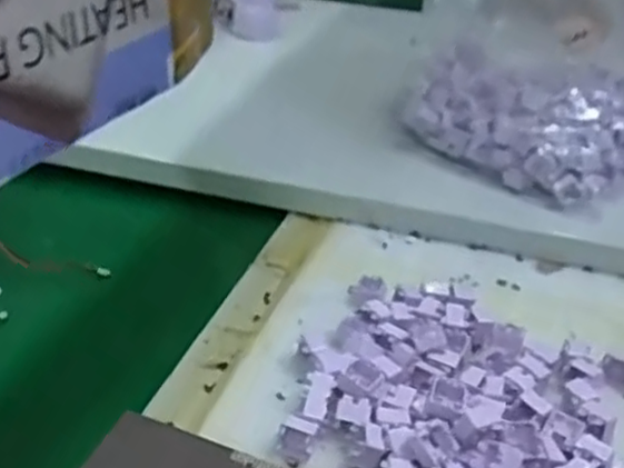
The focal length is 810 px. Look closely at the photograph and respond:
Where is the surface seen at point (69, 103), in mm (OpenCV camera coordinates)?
(-82, -44, 269)

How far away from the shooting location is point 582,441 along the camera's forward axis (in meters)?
0.459

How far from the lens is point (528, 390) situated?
494 mm

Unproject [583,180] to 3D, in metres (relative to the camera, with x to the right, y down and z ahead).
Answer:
(0.225, -0.044, 0.684)

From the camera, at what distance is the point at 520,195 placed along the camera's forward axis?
69.8 centimetres

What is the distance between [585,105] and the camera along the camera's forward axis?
70.3cm

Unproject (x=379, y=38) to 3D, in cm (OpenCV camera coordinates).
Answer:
(8.4, -24.5, 102.2)

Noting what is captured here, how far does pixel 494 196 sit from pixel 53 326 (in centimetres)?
41.9

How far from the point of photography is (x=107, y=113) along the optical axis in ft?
0.944

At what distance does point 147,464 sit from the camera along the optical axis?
441 millimetres

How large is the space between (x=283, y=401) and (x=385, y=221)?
0.231 metres

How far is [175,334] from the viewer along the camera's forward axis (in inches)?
30.12

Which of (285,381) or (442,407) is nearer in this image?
(442,407)

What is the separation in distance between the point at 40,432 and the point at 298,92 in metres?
0.530

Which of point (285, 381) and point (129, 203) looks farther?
point (129, 203)

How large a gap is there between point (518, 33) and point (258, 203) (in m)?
0.370

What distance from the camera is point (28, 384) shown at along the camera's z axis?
0.753 m

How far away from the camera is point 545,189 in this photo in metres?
0.694

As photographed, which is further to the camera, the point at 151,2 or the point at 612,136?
the point at 612,136

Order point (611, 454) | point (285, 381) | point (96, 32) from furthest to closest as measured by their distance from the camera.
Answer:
point (285, 381), point (611, 454), point (96, 32)

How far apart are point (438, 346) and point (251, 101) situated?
598mm

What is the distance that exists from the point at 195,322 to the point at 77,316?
0.110m

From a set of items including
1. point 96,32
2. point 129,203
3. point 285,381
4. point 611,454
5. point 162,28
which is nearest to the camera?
point 96,32
